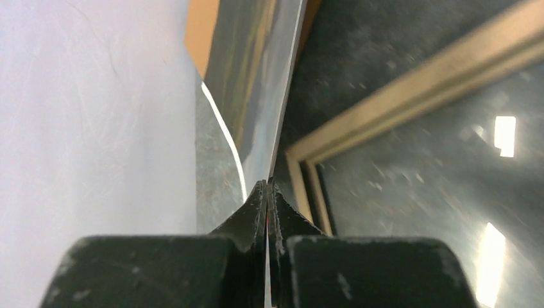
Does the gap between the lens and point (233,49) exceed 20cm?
yep
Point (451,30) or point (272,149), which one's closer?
Of point (272,149) and point (451,30), the one in front from the camera's view is point (451,30).
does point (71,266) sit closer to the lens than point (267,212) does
yep
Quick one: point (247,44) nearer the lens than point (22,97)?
yep
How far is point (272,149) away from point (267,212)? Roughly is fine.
The distance from point (272,149) to point (267,212) is 21cm.
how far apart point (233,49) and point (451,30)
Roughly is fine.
Taking depth into account, point (233,49) and point (451,30) are 29cm apart.
